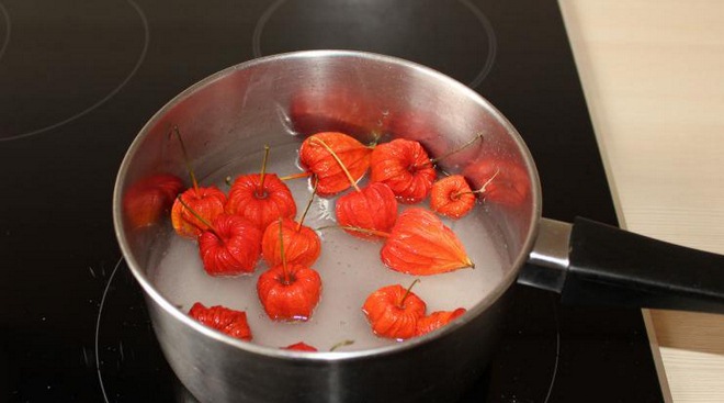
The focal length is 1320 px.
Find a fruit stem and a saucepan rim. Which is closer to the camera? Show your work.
Fruit stem: at (355, 228), depth ≈ 60.7 cm
Saucepan rim: at (353, 353), depth ≈ 48.9 cm
Depths: 48.9 < 60.7
Closer: saucepan rim
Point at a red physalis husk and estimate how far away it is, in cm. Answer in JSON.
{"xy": [423, 245], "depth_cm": 60.3}
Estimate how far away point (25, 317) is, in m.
0.60
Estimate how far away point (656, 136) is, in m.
0.70
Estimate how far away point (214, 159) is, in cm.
65.2
